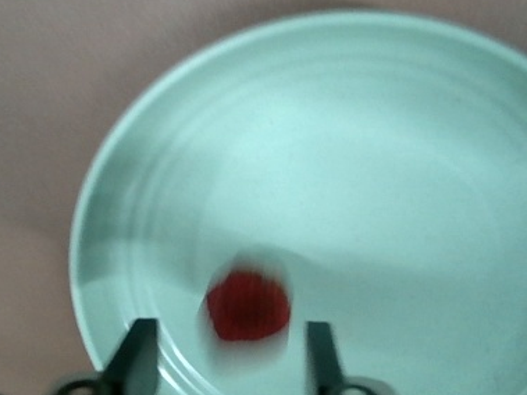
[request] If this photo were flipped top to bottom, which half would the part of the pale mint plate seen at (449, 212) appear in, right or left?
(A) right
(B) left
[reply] (A) right
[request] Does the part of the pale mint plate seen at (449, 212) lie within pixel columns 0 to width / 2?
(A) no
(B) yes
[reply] (A) no
